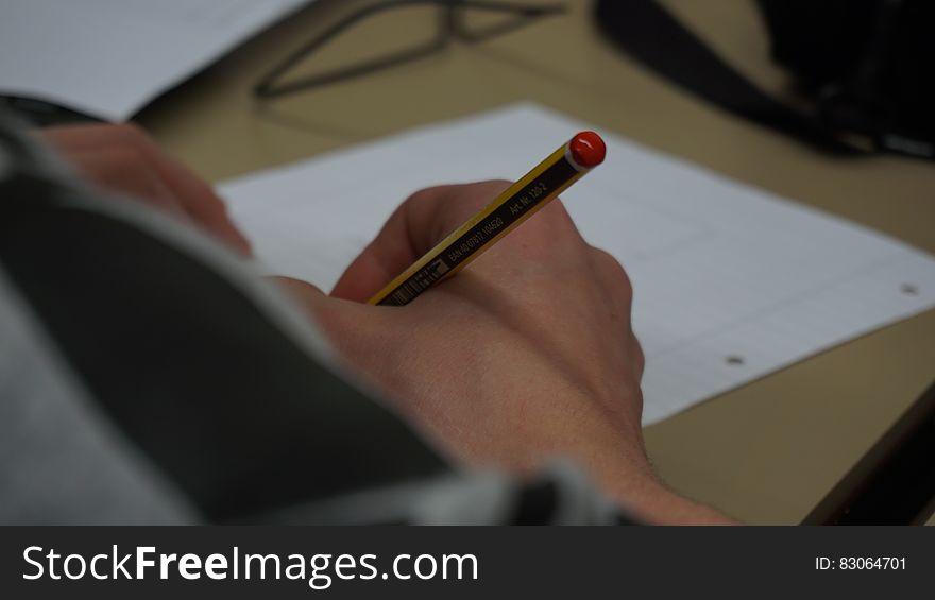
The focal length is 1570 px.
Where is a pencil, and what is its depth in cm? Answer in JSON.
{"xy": [497, 219], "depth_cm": 35.2}
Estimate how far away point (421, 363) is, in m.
0.339
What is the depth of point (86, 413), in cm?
24.3
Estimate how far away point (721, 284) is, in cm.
46.7
